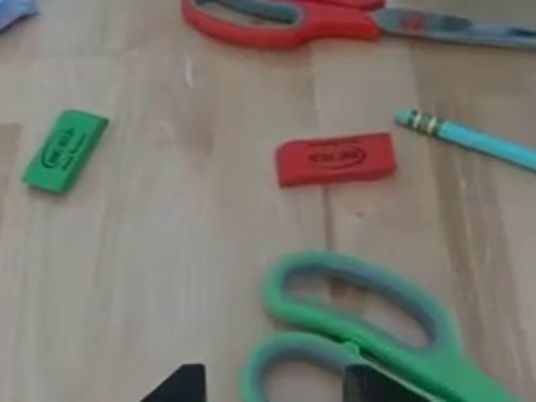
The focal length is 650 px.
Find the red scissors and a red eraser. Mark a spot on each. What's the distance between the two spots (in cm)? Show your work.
Red scissors: at (315, 9), depth: about 31.9 cm
Red eraser: at (355, 157), depth: about 27.5 cm
Gap across the image: about 8.2 cm
Depth gap = 31.9 - 27.5 = 4.4 cm
Total distance = sqrt(gap across the image^2 + depth gap^2) = sqrt(8.2^2 + 4.4^2) = 9.3 cm
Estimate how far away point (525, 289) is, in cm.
24.5
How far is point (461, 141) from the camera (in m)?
0.278
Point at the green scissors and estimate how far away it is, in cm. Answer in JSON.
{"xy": [435, 367], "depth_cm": 22.4}
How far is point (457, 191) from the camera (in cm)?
27.0
